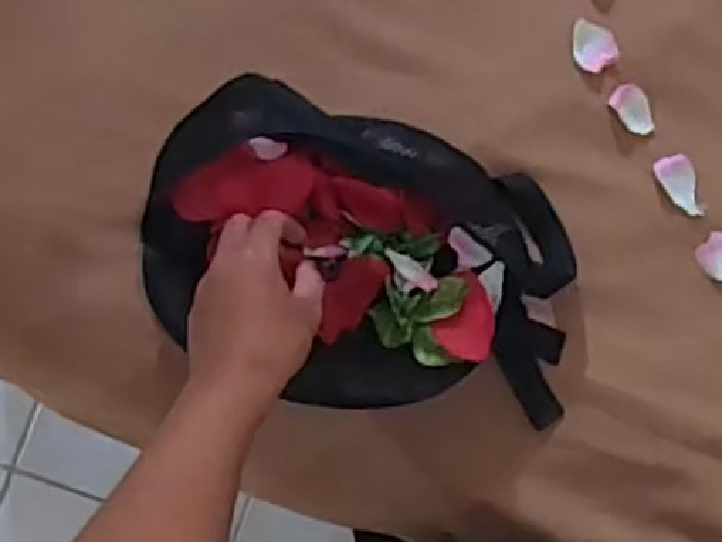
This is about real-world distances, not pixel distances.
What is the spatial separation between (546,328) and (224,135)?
0.883 ft

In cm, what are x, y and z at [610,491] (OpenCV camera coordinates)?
(18.3, 16.1, 71.9)

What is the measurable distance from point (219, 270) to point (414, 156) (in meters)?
0.161

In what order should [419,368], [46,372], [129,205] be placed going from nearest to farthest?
[419,368] → [129,205] → [46,372]

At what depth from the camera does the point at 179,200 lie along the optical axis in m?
0.688

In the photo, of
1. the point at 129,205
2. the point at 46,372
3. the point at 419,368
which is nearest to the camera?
the point at 419,368

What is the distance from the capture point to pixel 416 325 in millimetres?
674

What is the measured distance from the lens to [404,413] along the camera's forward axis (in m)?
0.702

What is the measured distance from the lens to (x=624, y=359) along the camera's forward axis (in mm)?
723

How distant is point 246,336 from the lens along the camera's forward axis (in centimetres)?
56.6

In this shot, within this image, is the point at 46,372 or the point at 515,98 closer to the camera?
the point at 515,98

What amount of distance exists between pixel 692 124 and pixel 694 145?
16 mm

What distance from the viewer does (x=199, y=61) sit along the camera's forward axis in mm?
722

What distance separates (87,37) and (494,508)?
17.41 inches

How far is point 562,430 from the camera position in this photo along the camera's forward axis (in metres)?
0.715

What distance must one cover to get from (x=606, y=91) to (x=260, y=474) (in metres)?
0.429

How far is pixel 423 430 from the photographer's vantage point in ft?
2.302

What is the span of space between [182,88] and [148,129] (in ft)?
0.130

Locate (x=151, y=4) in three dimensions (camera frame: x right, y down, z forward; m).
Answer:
(-0.151, -0.191, 0.702)

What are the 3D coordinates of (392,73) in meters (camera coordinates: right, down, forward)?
(0.023, -0.148, 0.731)

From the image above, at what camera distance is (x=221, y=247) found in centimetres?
61.9

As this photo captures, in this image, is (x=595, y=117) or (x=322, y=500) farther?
(x=322, y=500)

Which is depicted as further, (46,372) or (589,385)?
(46,372)
